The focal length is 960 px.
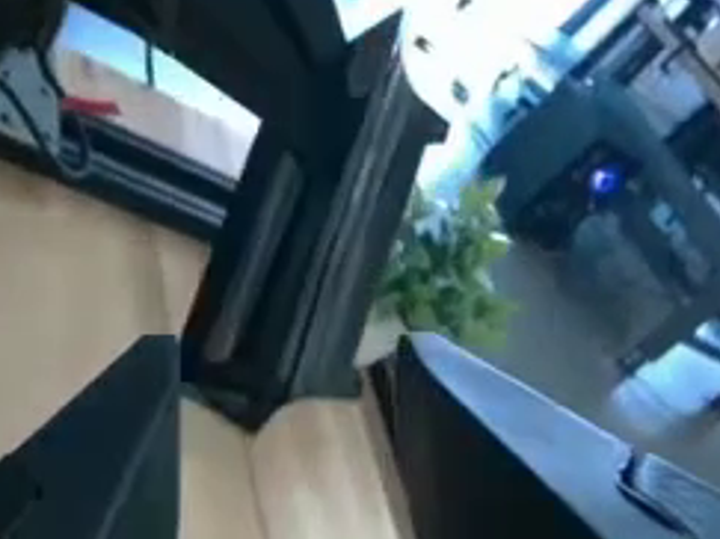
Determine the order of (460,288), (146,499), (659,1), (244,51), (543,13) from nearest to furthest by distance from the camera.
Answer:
(146,499) < (244,51) < (460,288) < (659,1) < (543,13)

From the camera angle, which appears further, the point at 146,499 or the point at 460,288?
the point at 460,288

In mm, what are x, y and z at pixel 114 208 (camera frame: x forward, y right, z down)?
(683, -179, -44)

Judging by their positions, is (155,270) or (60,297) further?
(155,270)

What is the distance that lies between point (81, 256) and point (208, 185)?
16.3 centimetres

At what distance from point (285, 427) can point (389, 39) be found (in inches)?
19.80

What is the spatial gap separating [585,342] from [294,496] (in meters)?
3.084

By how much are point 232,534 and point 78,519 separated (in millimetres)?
506

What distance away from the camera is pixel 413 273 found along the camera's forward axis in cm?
67.2

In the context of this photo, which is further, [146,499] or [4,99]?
[4,99]

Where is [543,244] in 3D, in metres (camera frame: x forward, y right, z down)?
(3.961, 0.709, -0.105)

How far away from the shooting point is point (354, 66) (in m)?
0.172

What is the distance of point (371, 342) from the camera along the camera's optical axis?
715mm

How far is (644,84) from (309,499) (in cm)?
366.7

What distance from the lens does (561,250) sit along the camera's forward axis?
407.5 centimetres

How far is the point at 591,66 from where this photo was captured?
13.341ft

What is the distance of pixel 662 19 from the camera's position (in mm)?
4025

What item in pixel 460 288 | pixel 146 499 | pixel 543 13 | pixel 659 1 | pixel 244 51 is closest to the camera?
pixel 146 499

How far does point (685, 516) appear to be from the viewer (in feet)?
0.235

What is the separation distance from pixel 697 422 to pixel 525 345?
881mm

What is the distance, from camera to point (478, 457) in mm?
87

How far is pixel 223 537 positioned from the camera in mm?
544

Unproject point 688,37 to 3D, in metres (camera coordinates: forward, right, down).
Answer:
(3.948, 1.269, -0.917)
